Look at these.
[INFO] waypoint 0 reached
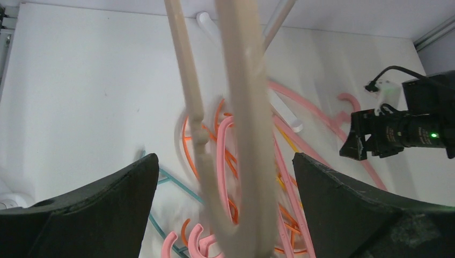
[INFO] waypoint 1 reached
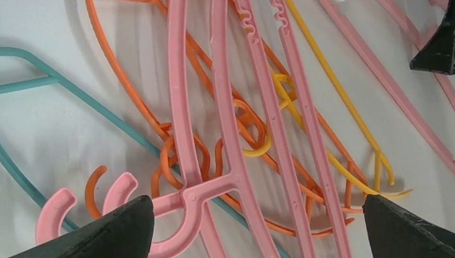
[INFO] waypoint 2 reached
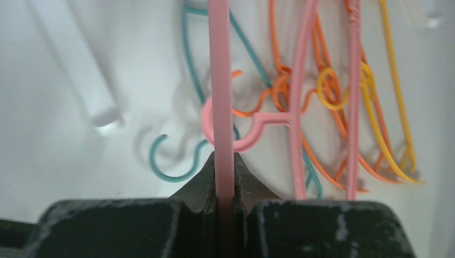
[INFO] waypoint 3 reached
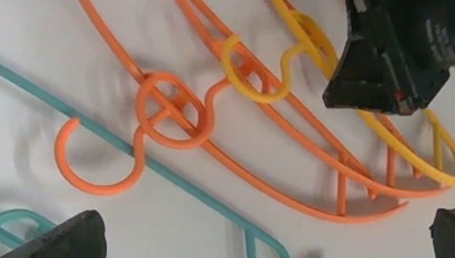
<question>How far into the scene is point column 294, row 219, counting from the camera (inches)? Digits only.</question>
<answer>17.2</answer>
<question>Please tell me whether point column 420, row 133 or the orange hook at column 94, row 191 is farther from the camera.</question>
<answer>point column 420, row 133</answer>
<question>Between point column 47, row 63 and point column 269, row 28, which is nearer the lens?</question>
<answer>point column 47, row 63</answer>
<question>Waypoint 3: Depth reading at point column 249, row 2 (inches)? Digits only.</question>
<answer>19.0</answer>
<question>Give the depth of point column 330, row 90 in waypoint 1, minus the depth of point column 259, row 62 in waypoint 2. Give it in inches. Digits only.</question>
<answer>4.7</answer>
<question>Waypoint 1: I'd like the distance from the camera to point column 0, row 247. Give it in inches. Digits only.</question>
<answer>11.1</answer>
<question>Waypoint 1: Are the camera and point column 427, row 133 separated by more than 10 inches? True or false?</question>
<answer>true</answer>
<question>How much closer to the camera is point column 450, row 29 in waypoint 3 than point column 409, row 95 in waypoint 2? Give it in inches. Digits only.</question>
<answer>2.5</answer>
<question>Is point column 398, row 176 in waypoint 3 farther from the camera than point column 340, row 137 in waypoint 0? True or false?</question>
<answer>false</answer>
